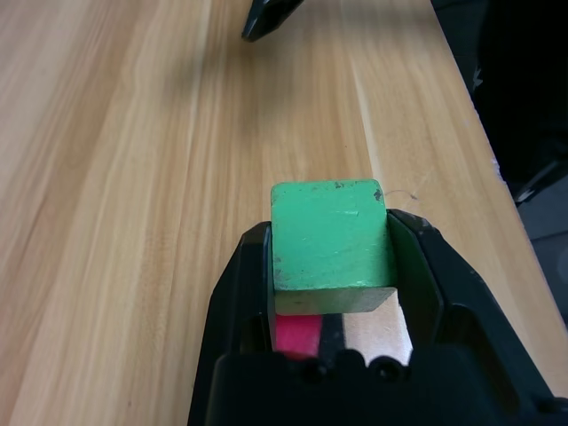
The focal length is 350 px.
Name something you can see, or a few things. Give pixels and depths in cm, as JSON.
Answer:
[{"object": "green block", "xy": [330, 247], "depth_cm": 12.4}]

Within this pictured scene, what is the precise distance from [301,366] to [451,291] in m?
0.044

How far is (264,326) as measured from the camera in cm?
8.5

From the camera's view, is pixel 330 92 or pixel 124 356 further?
pixel 330 92

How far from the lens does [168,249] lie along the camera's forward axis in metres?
0.230

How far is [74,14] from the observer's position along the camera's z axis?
34.3 cm

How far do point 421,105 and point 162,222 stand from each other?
0.735ft

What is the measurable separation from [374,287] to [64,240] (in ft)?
0.695

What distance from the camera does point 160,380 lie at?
192 mm

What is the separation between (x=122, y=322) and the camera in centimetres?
20.7

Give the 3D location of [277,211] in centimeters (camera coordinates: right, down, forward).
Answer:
(-0.3, -0.1, 13.1)

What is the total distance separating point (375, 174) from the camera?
256 millimetres

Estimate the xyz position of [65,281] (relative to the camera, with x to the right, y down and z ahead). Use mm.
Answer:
(-138, 42, 219)

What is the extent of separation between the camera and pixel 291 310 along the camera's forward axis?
5.81 inches

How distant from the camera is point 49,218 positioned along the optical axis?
0.241m

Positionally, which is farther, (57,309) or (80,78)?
(80,78)

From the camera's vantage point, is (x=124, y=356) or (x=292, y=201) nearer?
(x=292, y=201)

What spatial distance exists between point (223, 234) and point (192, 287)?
0.040 m
